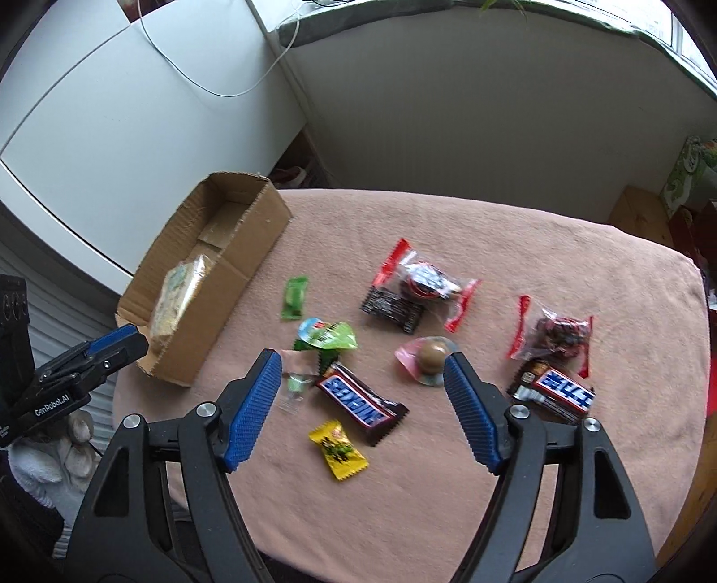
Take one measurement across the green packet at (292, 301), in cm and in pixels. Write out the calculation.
Actual size ≈ 4.7 cm
Edges: (290, 320), (297, 276)
Size in pixels = √((297 − 290)² + (320 − 276)²) = 45 px
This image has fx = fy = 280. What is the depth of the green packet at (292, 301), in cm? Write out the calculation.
Depth = focal length × actual size ÷ size in pixels = 280 × 4.7 ÷ 45 = 29.2 cm
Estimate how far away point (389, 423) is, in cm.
19.2
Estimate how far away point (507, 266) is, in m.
0.229
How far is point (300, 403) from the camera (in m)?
0.225
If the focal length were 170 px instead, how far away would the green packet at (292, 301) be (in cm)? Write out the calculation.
Depth = focal length × actual size ÷ size in pixels = 170 × 4.7 ÷ 45 = 17.8 cm
